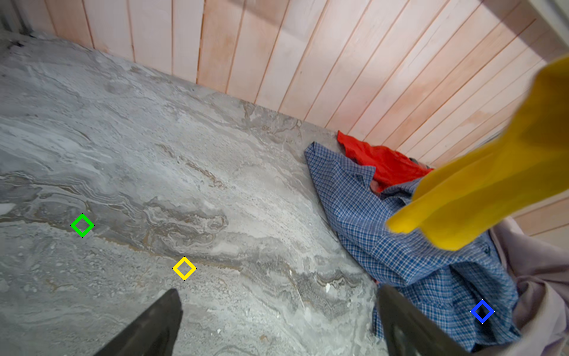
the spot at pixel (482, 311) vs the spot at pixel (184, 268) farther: the spot at pixel (482, 311)
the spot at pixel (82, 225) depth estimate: 21.6 centimetres
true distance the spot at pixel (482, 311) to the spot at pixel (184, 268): 42.8 centimetres
